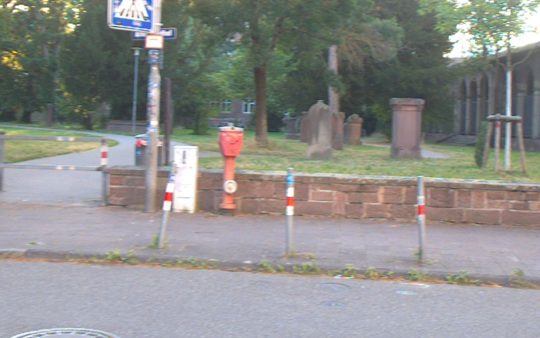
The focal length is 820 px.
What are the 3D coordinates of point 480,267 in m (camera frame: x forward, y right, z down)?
(9.22, 2.36, 1.05)

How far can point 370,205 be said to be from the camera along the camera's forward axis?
12167mm

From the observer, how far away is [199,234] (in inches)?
420

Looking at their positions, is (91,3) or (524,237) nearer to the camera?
(524,237)

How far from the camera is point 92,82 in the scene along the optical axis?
53.1m

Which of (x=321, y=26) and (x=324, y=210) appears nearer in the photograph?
(x=324, y=210)

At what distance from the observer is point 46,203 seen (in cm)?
1302

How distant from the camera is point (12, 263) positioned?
9.00 meters

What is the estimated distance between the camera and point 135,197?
12426 mm

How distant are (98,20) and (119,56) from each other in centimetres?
317

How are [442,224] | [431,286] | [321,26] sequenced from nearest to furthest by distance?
[431,286]
[442,224]
[321,26]

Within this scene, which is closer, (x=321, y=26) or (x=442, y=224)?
(x=442, y=224)

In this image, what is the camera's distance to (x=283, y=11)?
26.4 meters

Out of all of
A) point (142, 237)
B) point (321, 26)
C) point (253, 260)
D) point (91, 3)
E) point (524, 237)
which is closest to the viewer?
point (253, 260)

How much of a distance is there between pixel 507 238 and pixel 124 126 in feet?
148

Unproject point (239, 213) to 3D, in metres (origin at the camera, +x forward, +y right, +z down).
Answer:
(12.33, -0.47, 0.63)

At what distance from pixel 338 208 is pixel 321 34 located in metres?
15.3

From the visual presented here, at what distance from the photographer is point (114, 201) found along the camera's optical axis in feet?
41.0

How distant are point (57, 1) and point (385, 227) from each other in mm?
70249

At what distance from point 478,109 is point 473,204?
49.1 metres

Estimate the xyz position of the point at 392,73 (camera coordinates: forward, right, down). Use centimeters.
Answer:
(4740, 719, -534)

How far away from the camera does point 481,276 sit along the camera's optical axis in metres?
8.86

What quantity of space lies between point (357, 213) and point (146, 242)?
3.60 m
